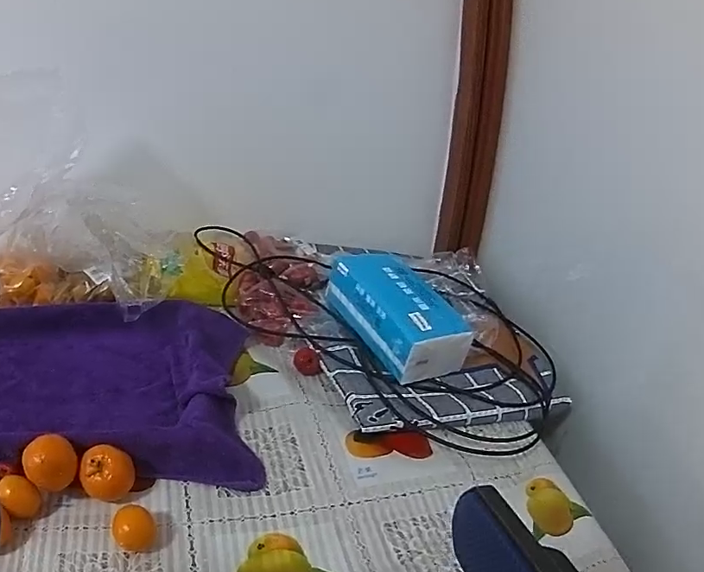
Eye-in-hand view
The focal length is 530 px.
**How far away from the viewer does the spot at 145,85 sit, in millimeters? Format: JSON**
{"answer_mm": 600}

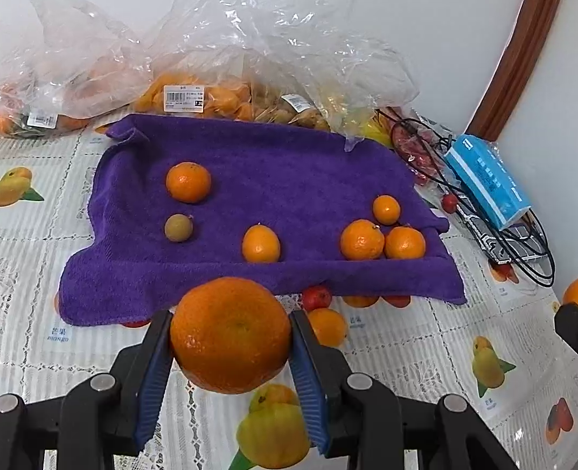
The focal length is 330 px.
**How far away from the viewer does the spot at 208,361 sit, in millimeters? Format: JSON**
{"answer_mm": 94}

